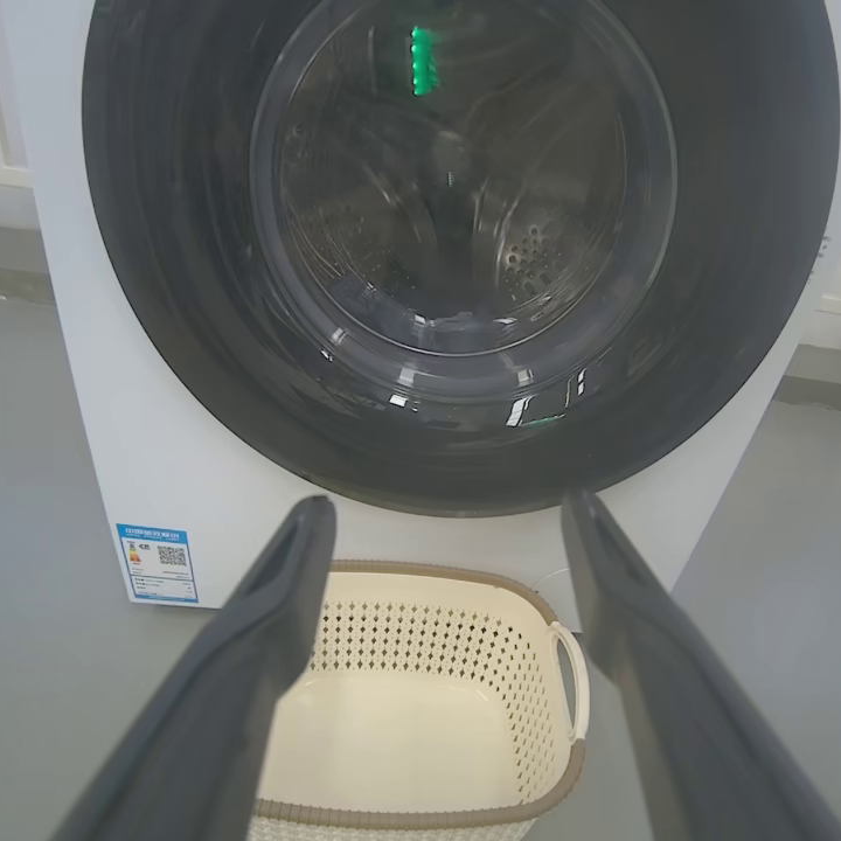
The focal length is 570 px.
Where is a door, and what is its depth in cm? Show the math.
Pixel: (185, 293)
Opposite edges: (110, 258), (812, 258)
Size in pixels = 812 − 110 = 702 px
Physical size ≈ 45.4 cm
Depth = focal length × physical size / size in pixels = 570 × 45.4 / 702 = 36.9 cm
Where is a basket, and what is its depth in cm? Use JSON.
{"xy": [442, 630], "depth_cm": 55.4}
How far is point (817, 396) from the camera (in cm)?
131.4
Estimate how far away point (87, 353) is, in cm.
42.2
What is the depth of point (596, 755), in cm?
52.7
